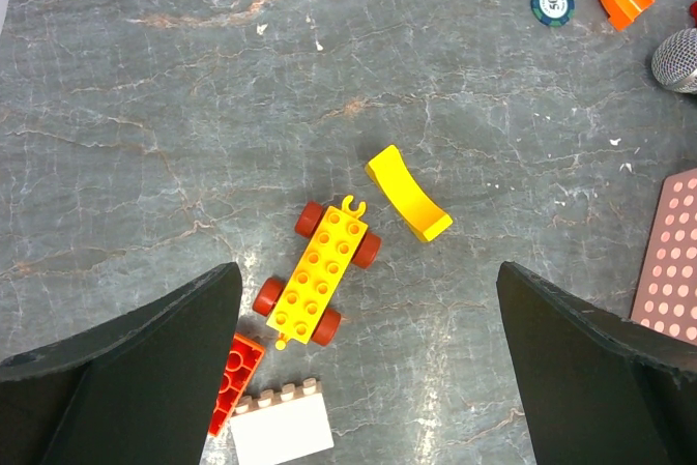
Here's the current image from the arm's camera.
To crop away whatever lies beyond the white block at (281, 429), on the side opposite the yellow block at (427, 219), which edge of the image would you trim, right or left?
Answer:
left
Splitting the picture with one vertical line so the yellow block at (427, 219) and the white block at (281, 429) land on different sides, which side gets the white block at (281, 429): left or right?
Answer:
left
